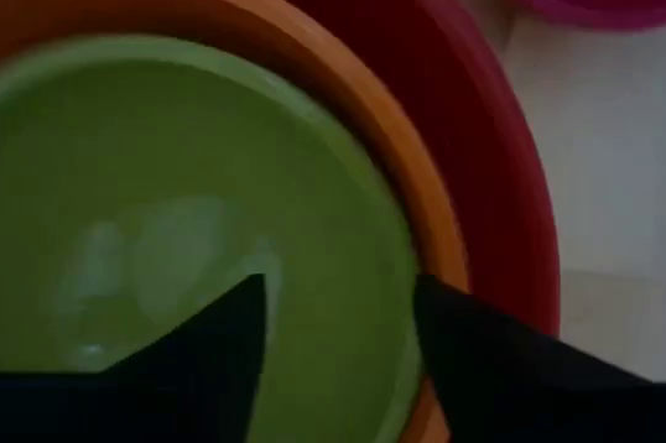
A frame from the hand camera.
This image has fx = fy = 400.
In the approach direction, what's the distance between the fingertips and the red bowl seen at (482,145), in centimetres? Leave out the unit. 1.7
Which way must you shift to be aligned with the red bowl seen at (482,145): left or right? right
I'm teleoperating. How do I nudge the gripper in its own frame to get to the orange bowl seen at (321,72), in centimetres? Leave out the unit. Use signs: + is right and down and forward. (-0.4, -5.5, 3.2)
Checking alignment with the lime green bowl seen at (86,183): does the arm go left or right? left
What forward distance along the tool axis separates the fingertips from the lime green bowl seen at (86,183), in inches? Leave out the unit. 2.6
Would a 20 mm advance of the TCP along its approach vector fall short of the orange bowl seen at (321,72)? Yes
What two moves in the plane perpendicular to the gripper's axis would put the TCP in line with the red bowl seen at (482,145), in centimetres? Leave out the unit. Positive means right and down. (4.0, -3.6)
